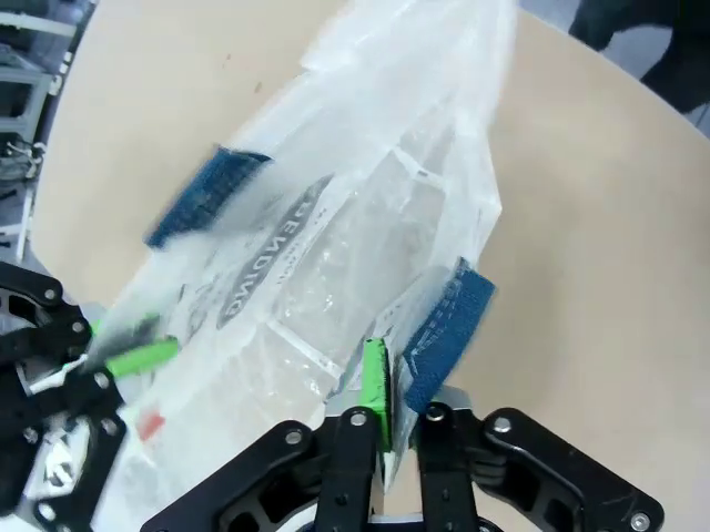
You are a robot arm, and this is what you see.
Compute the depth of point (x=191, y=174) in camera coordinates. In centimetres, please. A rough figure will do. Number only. 43
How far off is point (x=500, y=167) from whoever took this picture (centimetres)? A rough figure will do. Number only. 35
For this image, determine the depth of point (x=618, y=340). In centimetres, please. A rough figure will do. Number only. 34
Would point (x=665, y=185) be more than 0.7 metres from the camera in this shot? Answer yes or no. no
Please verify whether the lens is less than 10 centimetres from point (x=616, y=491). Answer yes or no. yes
